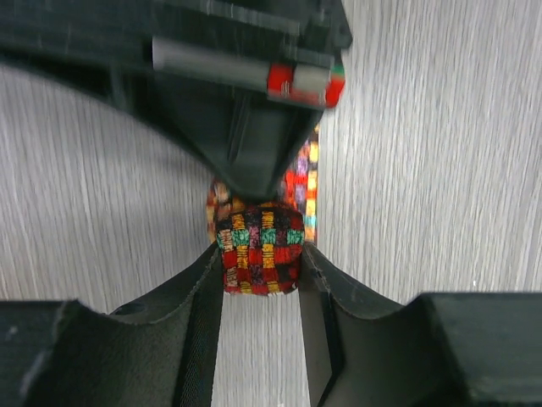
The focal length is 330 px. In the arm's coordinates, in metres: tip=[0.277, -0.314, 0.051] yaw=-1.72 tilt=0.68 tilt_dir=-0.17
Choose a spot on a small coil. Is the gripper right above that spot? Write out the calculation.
Small coil: pixel (258, 249)
Where the gripper would land: (264, 246)
Offset right in the image ≈ -0.002 m
Offset up in the image ≈ 0.004 m
Image right, in the arm's axes = (cos(yaw), sin(yaw)) = (cos(-1.72), sin(-1.72)) = (-0.149, -0.989)
Image up, in the arm's axes = (-sin(yaw), cos(yaw)) = (0.989, -0.149)
Move = offset right × image right + offset up × image up = -0.002 × (-0.149, -0.989) + 0.004 × (0.989, -0.149) = (0.004, 0.001) m
New position = tip + move = (0.277, -0.314) + (0.004, 0.001) = (0.281, -0.313) m
Distance to move = √(0.004² + 0.001²) = 0.004 m
Lined up (within 0.02 m)? 0.004 < 0.02, so yes
